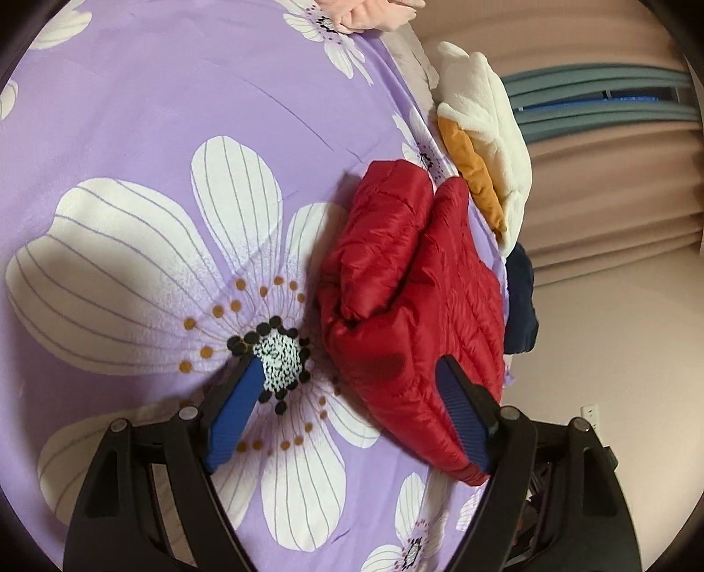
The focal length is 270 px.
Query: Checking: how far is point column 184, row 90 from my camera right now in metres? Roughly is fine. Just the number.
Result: 0.10
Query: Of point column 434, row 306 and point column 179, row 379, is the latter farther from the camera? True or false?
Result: False
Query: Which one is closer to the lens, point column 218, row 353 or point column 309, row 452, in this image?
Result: point column 218, row 353
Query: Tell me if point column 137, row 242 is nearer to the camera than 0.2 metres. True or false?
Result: True
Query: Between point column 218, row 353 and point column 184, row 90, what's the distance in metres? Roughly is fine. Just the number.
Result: 0.15
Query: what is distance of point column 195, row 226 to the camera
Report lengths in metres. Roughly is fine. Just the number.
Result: 0.11
